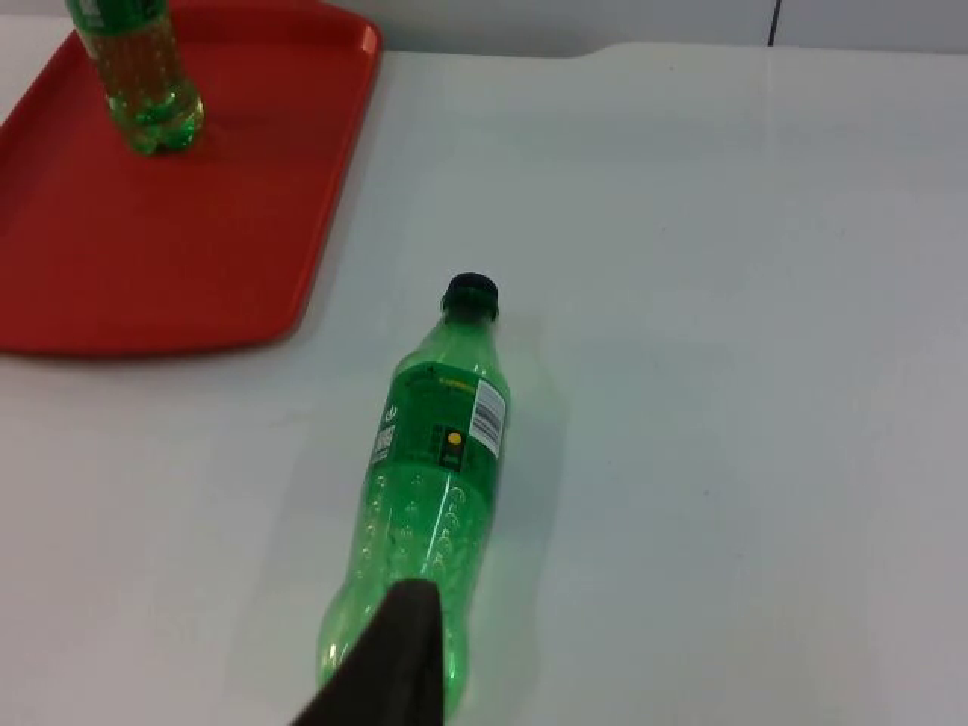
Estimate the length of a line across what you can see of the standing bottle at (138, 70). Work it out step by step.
True size: about 5.3 cm
Edges: (101, 83), (179, 57)
Apparent size = sqrt((179 - 101)^2 + (83 - 57)^2) = 82 px
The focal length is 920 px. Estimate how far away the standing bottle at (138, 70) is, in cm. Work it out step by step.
Distance from the camera = focal length * true size / apparent size = 920 * 5.3 / 82 = 59.5 cm
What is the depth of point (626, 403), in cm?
49.7
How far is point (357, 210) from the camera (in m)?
0.613
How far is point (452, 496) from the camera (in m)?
0.400
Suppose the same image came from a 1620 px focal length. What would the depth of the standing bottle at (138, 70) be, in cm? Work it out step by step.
Distance from the camera = focal length * true size / apparent size = 1620 * 5.3 / 82 = 104.7 cm
